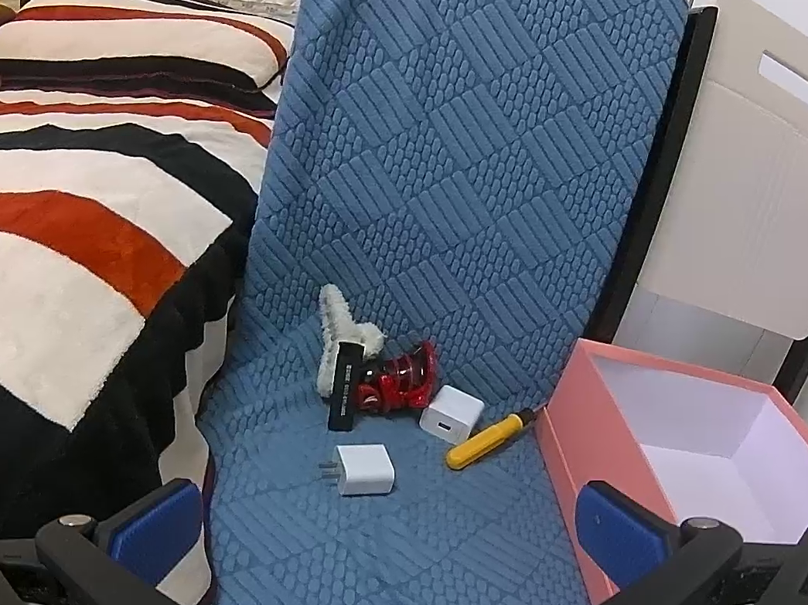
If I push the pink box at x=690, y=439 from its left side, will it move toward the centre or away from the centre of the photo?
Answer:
away from the centre
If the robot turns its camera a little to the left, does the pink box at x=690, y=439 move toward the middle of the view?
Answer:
no
